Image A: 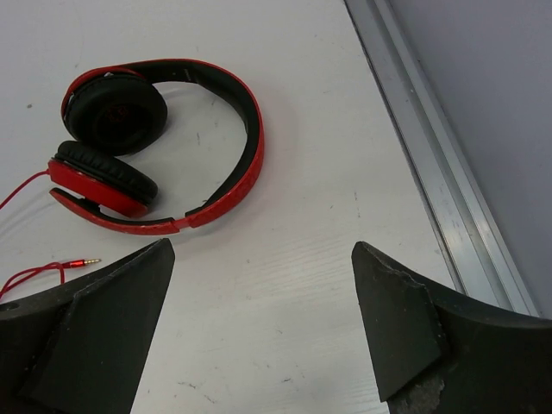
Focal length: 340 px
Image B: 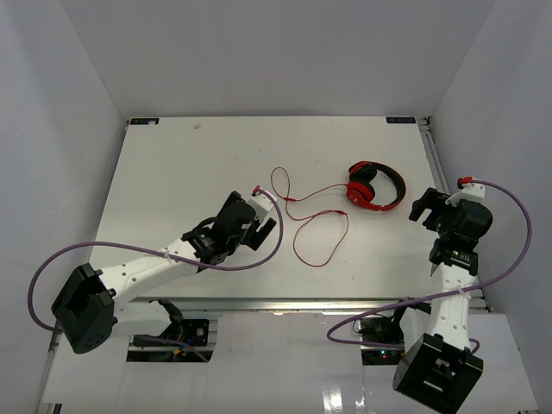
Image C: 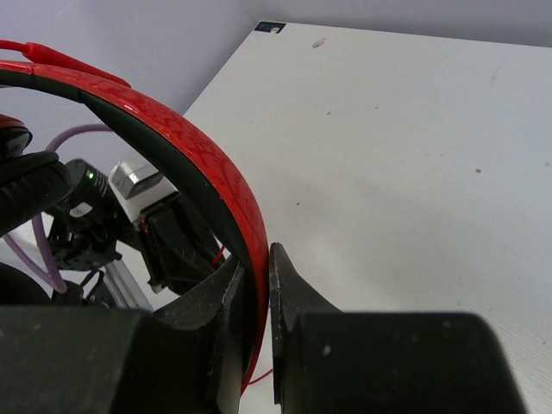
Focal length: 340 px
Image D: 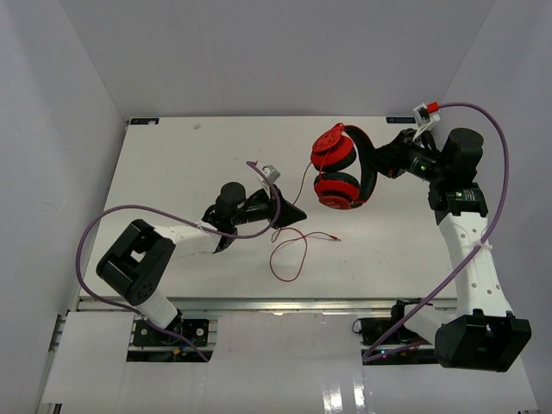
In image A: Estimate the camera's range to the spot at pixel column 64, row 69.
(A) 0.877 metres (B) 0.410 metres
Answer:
B
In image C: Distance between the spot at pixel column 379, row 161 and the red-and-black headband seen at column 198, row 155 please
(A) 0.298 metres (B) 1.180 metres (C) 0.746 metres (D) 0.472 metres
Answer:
D
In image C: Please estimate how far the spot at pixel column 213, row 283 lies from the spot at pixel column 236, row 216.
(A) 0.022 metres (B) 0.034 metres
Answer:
A
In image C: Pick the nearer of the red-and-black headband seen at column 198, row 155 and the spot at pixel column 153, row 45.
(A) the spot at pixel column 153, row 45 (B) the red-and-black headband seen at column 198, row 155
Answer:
B
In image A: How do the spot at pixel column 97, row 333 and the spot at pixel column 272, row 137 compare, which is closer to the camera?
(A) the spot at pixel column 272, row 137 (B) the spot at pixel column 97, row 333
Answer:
B
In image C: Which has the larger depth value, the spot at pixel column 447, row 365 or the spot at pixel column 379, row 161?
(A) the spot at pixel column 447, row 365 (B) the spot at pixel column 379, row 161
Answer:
B
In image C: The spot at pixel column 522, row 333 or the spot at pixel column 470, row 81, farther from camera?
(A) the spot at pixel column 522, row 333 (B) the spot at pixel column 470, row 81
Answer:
B
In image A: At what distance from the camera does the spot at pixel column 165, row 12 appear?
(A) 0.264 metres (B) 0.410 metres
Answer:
B
